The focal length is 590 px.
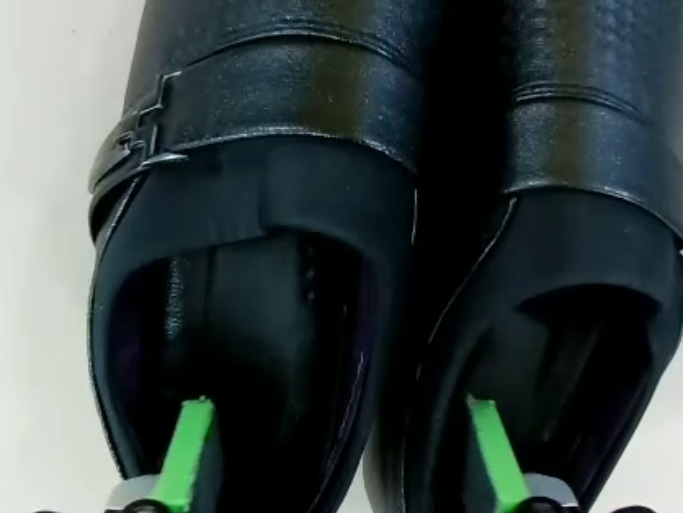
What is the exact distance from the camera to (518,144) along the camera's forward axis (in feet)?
0.366

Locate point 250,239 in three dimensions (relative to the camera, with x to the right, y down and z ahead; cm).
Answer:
(-1.6, -0.3, 10.7)

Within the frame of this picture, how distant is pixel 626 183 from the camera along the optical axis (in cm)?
10.5

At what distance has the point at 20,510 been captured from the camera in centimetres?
24.3

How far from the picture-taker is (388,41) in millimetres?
114

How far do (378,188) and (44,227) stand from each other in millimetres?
149

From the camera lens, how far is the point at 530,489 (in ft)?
0.339

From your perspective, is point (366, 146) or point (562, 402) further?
point (562, 402)

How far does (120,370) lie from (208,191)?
0.047 metres

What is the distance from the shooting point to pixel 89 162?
19.3 cm

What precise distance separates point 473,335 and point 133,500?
7.1 cm

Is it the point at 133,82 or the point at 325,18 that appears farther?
the point at 133,82

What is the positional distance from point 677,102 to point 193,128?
11.0 centimetres

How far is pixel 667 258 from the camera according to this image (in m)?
0.107

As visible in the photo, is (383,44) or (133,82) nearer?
(383,44)

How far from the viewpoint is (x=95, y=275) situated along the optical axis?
0.119 m

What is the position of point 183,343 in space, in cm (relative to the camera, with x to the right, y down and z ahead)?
(-3.6, 2.0, 13.1)

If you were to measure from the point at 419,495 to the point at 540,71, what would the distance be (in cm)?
9.6

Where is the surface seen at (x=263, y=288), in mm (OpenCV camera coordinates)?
(-16, 6, 120)

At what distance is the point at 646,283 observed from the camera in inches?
4.05
